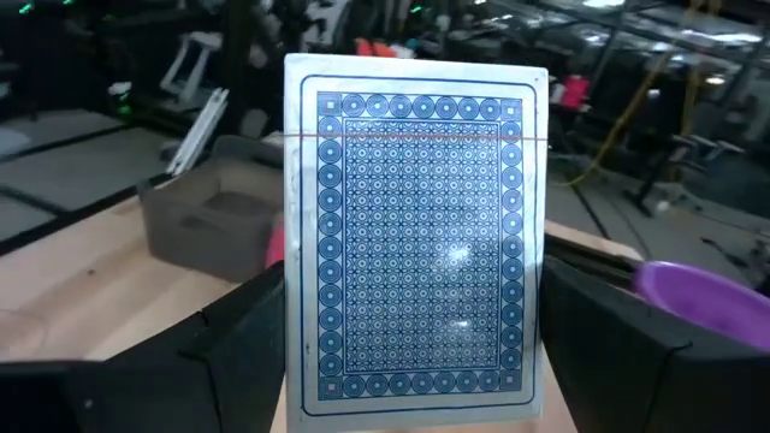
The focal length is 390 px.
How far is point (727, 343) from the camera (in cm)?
6.1
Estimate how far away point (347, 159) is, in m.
0.095
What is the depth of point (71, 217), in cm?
42.2
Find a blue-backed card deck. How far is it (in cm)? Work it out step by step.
Pixel: (415, 132)
Endpoints: (287, 243), (542, 247)
Size in pixels = sqrt((542 - 287)^2 + (247 - 243)^2) = 255 px
True size ≈ 6.4 cm
Distance = focal length * true size / size in pixels = 390 * 6.4 / 255 = 9.8 cm
